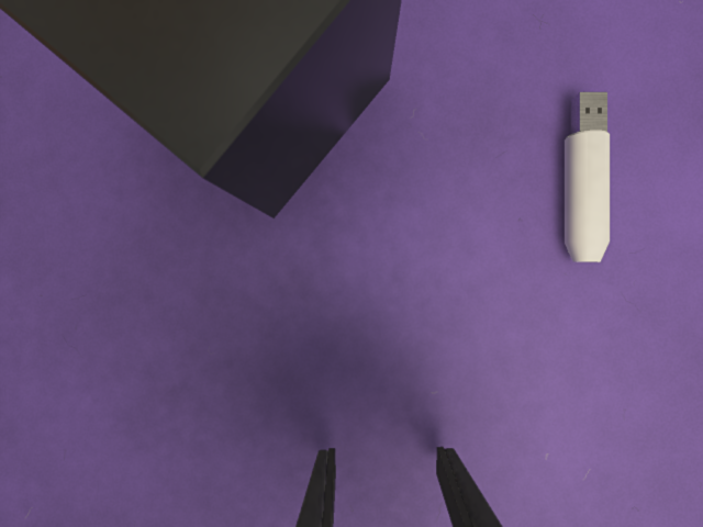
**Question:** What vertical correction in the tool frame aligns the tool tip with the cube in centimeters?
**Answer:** Up by 9.9 cm.

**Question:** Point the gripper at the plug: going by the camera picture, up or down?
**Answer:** Up.

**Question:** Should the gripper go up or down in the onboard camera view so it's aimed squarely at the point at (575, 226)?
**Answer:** Up.

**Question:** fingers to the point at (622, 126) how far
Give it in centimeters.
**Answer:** About 12.8 cm.

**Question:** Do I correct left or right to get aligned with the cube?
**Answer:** Left.

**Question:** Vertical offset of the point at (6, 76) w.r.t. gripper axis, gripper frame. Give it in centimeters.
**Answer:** Up by 11.8 cm.

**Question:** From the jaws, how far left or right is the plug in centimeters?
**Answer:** Right by 5.9 cm.

